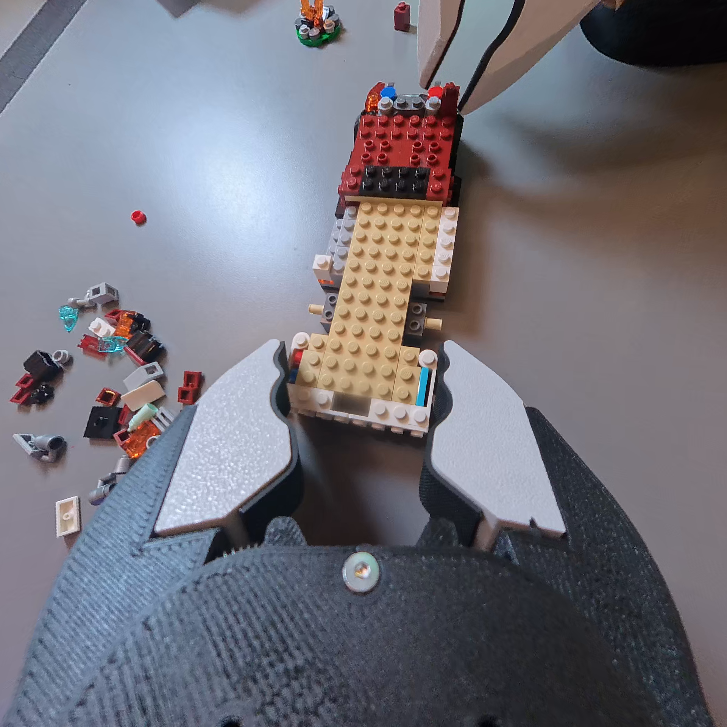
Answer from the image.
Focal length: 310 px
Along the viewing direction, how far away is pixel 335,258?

From where the picture was taken, pixel 335,258 is about 150mm away.

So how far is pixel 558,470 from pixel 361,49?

The distance separating pixel 558,470 and pixel 361,49 is roughly 286mm.

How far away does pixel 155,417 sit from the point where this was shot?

Pixel 155,417 is at a depth of 154mm.

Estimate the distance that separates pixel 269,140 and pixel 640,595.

The real-world distance between pixel 269,140 and pixel 640,595 is approximately 262mm.

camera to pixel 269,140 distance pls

From the viewpoint of this photo, pixel 269,140 is 200mm away.

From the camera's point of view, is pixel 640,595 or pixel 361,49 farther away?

In terms of distance to the camera, between pixel 361,49 and pixel 640,595 the larger belongs to pixel 361,49.

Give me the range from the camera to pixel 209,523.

Measured from the camera, pixel 209,523 is 60mm away.

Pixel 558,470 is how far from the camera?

By my estimate, pixel 558,470 is 72mm from the camera.

